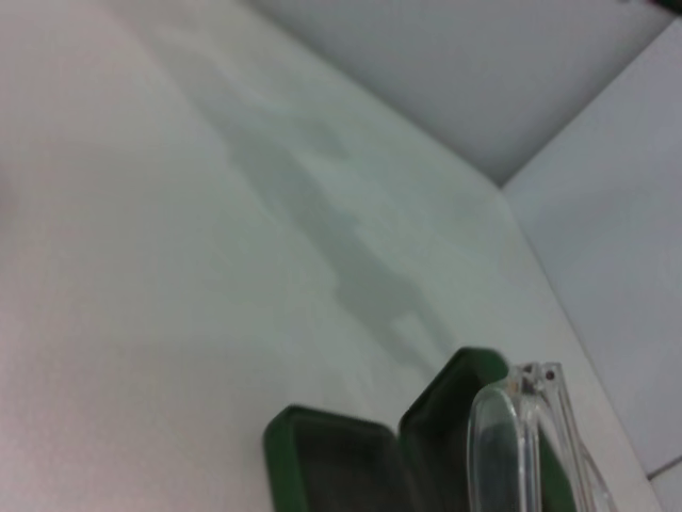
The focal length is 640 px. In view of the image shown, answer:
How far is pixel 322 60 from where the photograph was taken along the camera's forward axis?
687mm

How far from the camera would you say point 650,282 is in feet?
1.87

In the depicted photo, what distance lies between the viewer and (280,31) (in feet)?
2.18

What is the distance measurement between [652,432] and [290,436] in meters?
0.37

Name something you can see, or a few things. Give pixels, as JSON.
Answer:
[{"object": "open case", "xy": [331, 462]}, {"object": "glasses", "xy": [502, 448]}]

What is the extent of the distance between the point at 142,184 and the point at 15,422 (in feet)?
0.56

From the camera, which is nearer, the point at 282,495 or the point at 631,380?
the point at 282,495

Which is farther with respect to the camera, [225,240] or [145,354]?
[225,240]

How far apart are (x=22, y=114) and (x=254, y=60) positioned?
0.985ft

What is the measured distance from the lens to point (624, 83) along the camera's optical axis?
2.249 ft

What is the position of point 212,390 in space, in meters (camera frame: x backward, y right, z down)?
(-0.277, -0.058, 0.056)

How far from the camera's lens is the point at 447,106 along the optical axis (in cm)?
73.6

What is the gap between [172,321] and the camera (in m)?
0.29

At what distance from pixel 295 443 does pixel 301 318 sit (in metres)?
0.10

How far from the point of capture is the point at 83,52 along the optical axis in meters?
0.41

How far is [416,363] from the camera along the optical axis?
0.40 metres

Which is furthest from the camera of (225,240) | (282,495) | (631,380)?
(631,380)

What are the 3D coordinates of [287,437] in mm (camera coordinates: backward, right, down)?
(-264, -25, 73)
